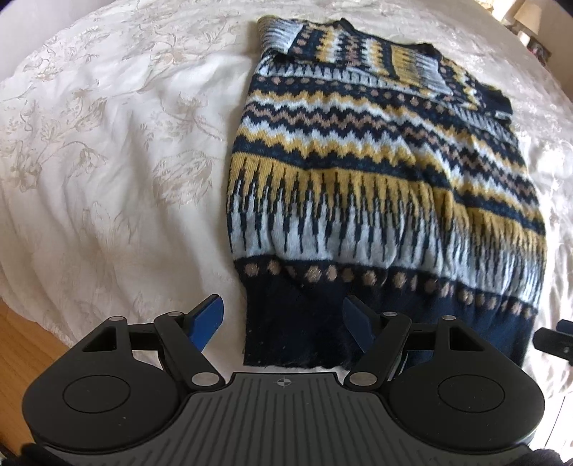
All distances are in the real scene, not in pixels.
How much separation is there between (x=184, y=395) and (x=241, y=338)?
0.423 ft

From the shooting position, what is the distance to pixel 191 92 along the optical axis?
260 mm

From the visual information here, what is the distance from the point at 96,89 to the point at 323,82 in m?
0.312

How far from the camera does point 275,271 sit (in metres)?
0.193

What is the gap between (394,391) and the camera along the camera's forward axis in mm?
53

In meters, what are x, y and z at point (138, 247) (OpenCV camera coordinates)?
(-0.118, 0.007, 0.194)

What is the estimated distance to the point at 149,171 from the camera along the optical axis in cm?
20.7

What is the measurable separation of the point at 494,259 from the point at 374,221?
0.452ft

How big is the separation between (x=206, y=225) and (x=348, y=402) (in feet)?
0.553

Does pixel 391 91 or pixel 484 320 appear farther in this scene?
pixel 391 91

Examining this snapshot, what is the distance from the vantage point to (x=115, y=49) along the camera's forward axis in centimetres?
30.3

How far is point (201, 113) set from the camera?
24.2cm

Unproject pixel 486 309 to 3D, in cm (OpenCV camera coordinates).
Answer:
(19.0, 6.6, 18.9)

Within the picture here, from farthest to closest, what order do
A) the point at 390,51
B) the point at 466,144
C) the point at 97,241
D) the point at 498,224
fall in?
the point at 390,51 → the point at 466,144 → the point at 498,224 → the point at 97,241

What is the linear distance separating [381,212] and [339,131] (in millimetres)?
93

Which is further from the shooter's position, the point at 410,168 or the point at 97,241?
the point at 410,168

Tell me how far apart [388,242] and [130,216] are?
213 millimetres

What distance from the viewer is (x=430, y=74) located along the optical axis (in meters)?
0.301

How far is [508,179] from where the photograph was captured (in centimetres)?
23.8

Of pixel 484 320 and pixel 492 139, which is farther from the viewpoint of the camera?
pixel 492 139

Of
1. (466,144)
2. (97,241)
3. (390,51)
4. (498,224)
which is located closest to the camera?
(97,241)

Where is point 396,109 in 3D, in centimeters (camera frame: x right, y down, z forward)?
(12.7, -14.5, 25.6)

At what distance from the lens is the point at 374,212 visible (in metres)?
0.205
